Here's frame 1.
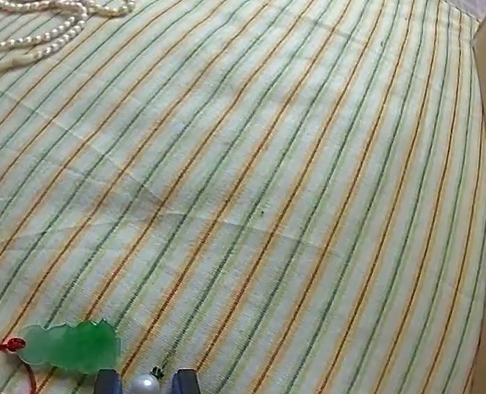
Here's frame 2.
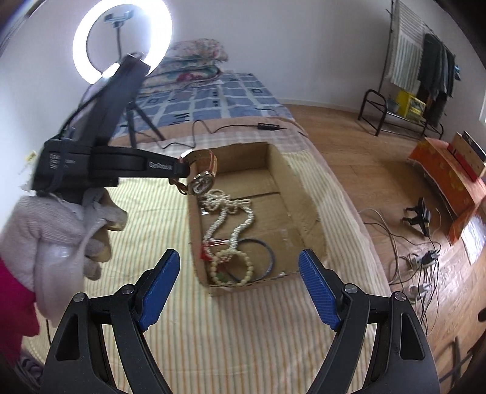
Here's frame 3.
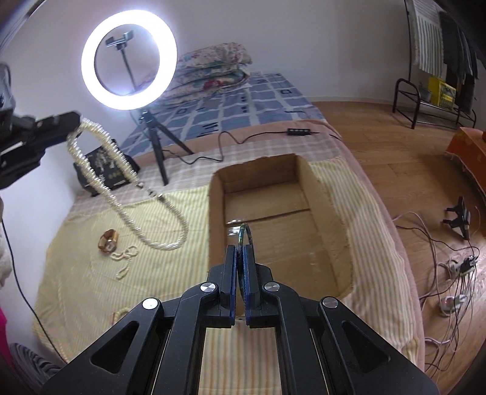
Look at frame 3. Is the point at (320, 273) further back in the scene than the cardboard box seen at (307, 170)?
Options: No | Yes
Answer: No
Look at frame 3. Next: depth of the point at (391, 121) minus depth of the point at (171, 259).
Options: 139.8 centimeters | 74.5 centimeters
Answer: 74.5 centimeters
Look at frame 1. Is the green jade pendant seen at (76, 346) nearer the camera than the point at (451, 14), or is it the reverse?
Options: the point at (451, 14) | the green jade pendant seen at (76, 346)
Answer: the green jade pendant seen at (76, 346)
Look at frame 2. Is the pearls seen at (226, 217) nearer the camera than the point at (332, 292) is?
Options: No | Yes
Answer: No
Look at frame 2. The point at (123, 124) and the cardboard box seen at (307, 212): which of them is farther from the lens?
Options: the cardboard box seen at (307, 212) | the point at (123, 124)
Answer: the point at (123, 124)
